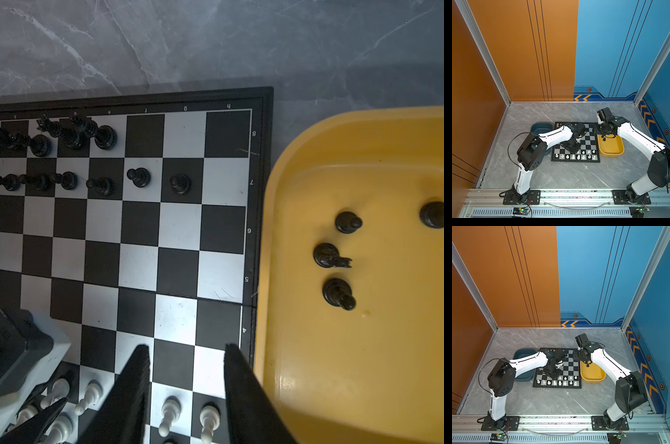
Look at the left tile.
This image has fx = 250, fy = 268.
<question>tcp to the yellow tray at (415,345) along the approach axis, how far
Answer in a sentence.</question>
<answer>The forward offset of the yellow tray at (415,345) from the gripper's fingertips along the tool axis is 58 millimeters.</answer>
<question>How far should the hand move laterally to line up with the yellow tray at (415,345)? Answer in a sentence.</question>
<answer>The horizontal offset in the image from the tool tip to the yellow tray at (415,345) is 169 millimeters right.</answer>
